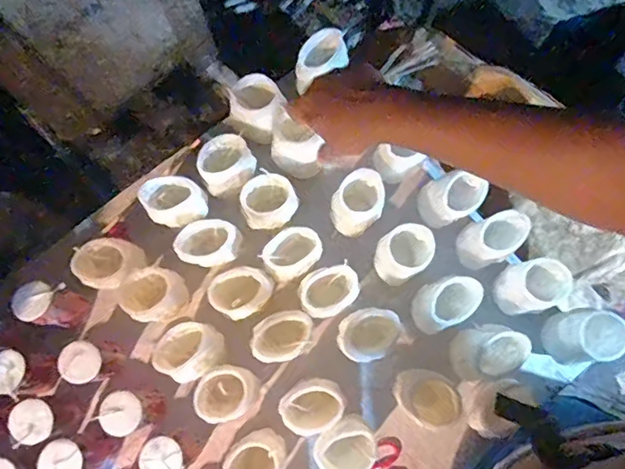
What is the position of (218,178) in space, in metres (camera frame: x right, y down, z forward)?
(-0.126, -0.075, 0.685)

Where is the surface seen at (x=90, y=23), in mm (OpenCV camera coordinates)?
(-250, -237, 576)

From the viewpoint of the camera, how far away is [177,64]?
0.716m

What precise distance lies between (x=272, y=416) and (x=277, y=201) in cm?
28.9

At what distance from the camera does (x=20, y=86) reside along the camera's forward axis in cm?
56.0

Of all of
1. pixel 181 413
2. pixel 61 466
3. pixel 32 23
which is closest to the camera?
pixel 32 23

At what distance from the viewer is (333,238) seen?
0.772 m

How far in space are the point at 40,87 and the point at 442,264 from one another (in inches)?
21.65

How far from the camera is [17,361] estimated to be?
0.627 meters

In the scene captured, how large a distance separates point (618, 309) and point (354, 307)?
70.6cm

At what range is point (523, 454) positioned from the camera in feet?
1.543

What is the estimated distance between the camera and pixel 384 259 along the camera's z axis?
25.67 inches

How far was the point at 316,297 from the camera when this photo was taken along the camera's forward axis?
28.93 inches

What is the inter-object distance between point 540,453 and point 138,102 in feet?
2.139

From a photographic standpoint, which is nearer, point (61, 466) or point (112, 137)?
point (61, 466)

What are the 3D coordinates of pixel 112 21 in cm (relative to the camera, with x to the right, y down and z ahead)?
(-23.4, -24.9, 59.7)

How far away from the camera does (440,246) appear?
2.357 ft

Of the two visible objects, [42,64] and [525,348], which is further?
[525,348]

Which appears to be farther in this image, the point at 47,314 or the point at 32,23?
the point at 47,314

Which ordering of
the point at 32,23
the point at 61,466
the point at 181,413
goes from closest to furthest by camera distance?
the point at 32,23
the point at 61,466
the point at 181,413

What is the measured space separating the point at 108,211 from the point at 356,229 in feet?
1.190

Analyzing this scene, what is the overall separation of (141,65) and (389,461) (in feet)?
2.042
